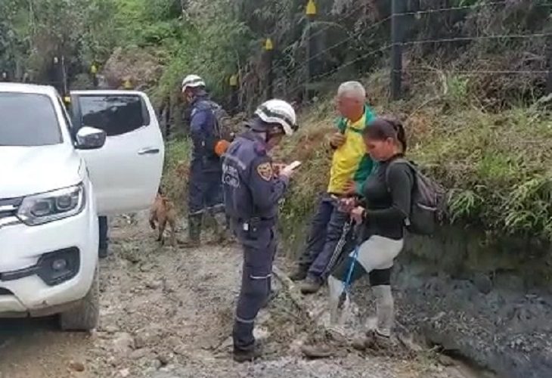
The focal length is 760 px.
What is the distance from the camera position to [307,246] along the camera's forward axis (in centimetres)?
621

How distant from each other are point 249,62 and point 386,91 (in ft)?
15.7

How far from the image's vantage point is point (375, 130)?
4.50m

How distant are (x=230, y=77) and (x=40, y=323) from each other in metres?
8.28

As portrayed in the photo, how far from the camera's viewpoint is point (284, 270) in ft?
22.2

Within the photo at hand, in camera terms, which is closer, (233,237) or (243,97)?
(233,237)

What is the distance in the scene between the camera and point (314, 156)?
7418mm

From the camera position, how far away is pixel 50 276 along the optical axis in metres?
4.38

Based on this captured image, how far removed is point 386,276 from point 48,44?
1872 cm

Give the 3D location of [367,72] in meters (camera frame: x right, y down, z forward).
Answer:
(1.10, -1.40, 9.12)

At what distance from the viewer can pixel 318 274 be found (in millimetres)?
5906

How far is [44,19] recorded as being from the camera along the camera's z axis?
21188mm

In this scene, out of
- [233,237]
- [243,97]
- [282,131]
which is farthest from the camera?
[243,97]

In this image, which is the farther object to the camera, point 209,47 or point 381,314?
point 209,47

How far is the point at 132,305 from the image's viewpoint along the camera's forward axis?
6.03 m

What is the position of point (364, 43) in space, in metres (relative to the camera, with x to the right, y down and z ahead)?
(1.08, -1.78, 9.31)

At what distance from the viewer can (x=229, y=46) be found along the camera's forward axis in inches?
490

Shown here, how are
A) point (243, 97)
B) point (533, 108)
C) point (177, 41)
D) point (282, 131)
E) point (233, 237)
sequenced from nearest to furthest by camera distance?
point (282, 131) → point (533, 108) → point (233, 237) → point (243, 97) → point (177, 41)

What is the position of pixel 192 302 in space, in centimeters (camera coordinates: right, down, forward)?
(-67, 91, 608)

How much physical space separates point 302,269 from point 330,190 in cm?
86

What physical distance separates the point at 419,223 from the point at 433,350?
104cm

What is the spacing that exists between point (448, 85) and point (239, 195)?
3.07 m

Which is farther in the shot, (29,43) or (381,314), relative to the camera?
(29,43)
